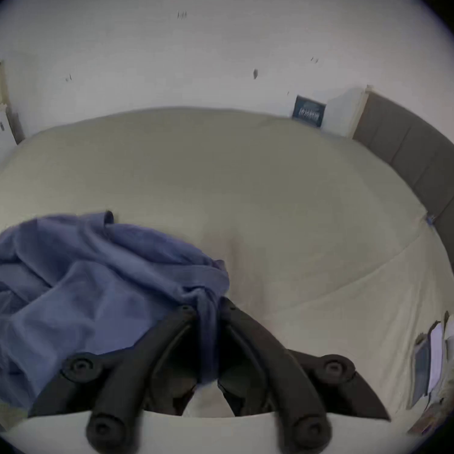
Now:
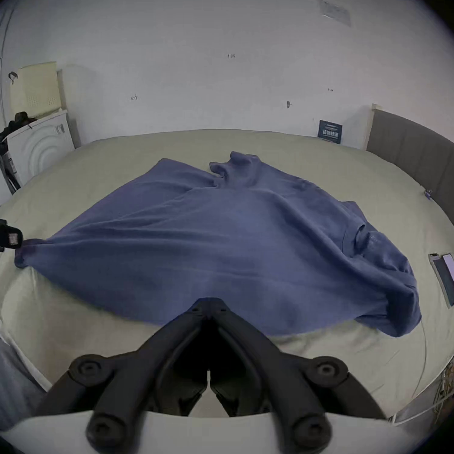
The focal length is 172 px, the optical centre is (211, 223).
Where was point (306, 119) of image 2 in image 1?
[279, 93]
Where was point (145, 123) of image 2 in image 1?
[82, 107]
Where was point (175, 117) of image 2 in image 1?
[114, 97]
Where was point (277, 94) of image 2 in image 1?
[241, 62]
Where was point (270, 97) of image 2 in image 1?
[231, 66]
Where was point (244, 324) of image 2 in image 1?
on the gripper
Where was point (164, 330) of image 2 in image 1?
on the gripper
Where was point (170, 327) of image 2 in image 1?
on the gripper
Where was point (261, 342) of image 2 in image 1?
on the gripper
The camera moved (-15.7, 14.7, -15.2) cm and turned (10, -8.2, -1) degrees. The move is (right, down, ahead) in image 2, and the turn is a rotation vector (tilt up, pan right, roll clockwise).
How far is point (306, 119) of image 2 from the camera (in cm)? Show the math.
Same point in image 1: (279, 93)
Lens distortion: too large to triangulate
Estimated depth ≈ 83.0 cm
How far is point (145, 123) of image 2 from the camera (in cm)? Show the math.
Same point in image 1: (82, 107)
Lens distortion: too large to triangulate
Estimated depth ≈ 99.1 cm
